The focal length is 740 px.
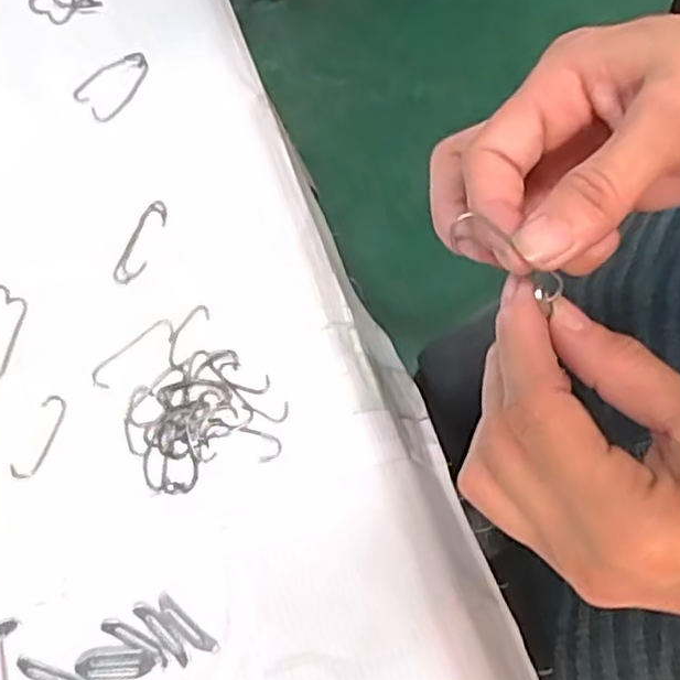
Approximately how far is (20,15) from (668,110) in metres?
0.382

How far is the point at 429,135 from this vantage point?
131.3cm

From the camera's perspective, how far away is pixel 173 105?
418 mm

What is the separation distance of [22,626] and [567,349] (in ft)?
0.872

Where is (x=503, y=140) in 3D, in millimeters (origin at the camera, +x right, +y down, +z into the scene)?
(50, -58, 214)

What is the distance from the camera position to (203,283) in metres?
0.380

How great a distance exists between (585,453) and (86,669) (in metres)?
0.251

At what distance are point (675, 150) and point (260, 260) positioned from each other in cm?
23.2

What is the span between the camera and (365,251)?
3.752 feet

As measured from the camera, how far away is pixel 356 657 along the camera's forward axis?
311 mm

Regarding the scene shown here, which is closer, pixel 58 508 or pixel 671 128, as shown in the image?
pixel 671 128

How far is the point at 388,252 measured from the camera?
3.739 feet

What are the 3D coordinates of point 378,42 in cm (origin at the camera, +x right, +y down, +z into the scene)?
(8.6, -54.3, 138.2)

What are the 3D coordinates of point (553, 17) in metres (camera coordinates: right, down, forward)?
(0.432, -0.638, 1.425)

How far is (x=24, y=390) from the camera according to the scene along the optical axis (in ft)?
1.238

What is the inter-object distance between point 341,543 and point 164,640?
83 mm

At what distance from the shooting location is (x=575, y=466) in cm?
17.8

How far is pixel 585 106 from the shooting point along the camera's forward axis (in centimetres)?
21.0

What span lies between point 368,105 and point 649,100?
1.176 m
